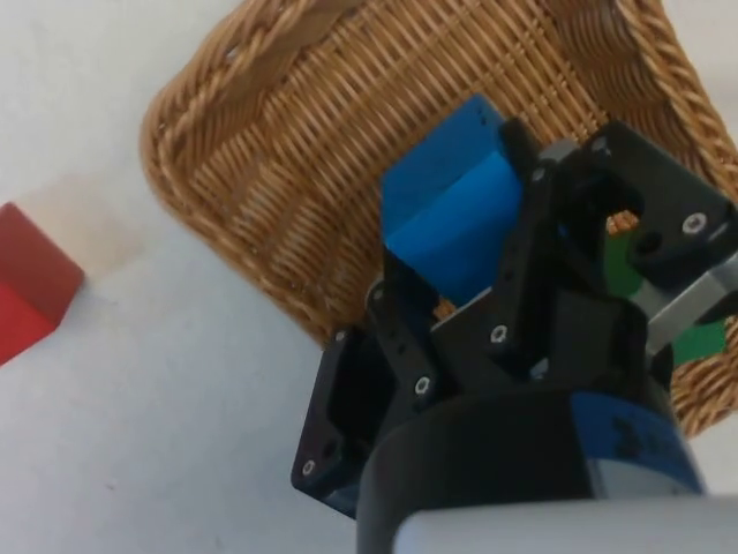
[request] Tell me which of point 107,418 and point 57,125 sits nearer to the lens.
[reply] Point 57,125.
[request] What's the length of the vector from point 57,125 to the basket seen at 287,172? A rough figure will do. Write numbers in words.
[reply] Four inches.
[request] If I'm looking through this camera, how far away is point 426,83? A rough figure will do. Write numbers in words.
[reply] Twelve inches.
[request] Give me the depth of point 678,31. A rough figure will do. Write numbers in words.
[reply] Thirteen inches.
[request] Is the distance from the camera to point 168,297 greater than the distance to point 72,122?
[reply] Yes.
